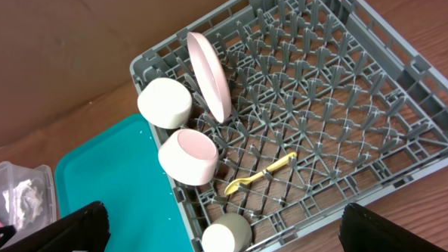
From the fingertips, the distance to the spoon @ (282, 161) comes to 39.3 centimeters.
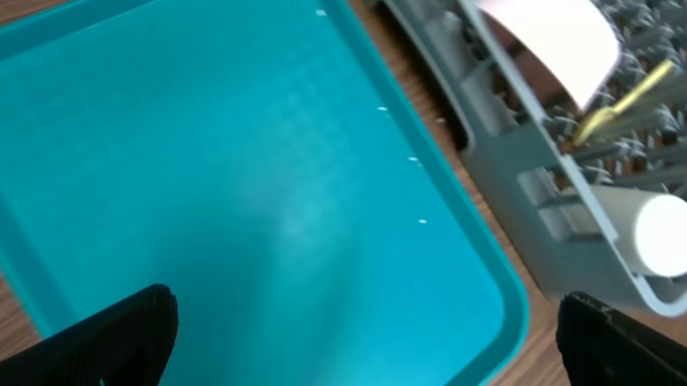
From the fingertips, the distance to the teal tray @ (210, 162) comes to 24.4 centimeters.
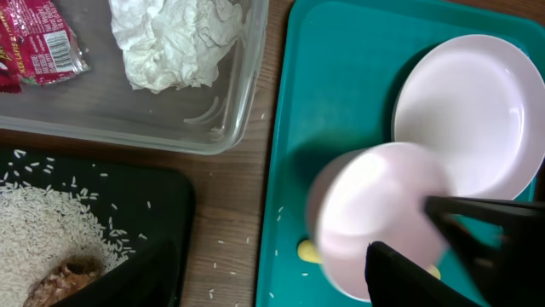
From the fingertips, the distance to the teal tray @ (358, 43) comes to 25.2 centimeters.
